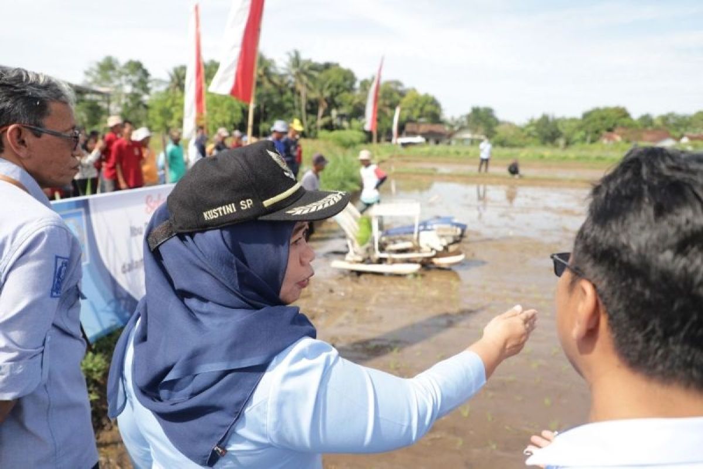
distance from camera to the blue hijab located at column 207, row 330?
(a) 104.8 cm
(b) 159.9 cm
a
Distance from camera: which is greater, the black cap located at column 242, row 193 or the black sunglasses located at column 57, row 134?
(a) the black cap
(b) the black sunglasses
b
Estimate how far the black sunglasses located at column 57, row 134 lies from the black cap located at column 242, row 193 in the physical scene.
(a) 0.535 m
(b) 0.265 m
a
